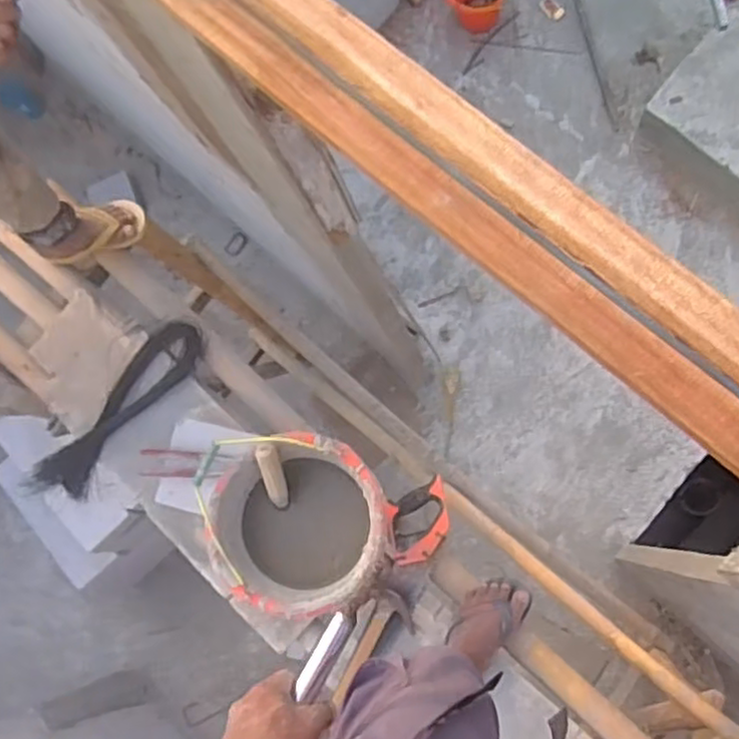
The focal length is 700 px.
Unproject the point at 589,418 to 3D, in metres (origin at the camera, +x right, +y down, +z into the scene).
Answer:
(0.847, 0.195, 2.579)

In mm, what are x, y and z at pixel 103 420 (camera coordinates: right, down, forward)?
(-507, 110, 1439)

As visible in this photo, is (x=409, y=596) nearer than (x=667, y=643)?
Yes

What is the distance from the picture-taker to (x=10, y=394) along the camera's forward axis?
1545 millimetres

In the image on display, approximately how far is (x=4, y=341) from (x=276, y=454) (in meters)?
0.716

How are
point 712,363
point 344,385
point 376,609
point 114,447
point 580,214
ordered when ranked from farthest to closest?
point 344,385
point 114,447
point 376,609
point 580,214
point 712,363

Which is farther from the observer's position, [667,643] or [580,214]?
[667,643]

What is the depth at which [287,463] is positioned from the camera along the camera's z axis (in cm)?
118.7

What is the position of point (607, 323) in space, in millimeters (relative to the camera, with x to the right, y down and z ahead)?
(218, -39, 620)

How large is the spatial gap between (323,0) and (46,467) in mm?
1069

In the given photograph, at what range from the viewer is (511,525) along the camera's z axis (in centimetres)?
177.8

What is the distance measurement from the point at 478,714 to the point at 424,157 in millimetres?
568

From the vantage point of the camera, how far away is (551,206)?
652 millimetres

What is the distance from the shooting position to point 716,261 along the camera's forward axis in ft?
8.649

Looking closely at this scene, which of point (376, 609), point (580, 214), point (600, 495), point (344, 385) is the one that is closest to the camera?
point (580, 214)

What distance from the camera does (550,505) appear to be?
2584 mm

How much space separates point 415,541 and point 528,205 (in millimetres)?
756

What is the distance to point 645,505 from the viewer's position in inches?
98.60

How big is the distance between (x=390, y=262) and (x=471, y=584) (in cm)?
186.5

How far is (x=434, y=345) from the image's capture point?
9.236 ft

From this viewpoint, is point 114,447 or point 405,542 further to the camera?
point 114,447

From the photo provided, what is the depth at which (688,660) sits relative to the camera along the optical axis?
2393 millimetres

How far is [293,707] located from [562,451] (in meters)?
2.204
